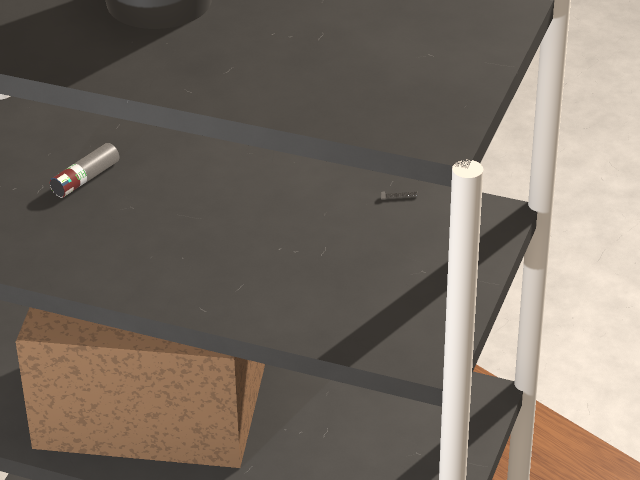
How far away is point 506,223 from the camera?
3.726 feet

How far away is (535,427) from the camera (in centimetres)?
167.5

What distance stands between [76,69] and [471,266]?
243mm

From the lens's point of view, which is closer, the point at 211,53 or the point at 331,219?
the point at 211,53

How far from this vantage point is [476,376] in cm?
125.4

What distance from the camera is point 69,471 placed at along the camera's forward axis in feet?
3.893

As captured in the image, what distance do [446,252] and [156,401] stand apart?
211mm

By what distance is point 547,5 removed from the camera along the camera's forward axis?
104.2 cm

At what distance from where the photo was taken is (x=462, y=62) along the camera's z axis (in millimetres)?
996

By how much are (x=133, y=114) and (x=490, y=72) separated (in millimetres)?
195

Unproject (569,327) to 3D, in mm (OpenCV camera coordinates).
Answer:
(433, 152, 3144)

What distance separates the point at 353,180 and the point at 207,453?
0.663ft

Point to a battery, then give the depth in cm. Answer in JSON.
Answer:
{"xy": [84, 170], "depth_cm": 116.4}

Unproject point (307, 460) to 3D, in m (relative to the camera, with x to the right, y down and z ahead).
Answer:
(-0.008, 0.145, 1.192)

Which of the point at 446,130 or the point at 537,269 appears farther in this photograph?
the point at 537,269

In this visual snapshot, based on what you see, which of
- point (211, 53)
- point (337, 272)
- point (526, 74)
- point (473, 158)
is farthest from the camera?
point (526, 74)

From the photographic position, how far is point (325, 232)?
3.709 feet

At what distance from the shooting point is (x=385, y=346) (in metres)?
1.047
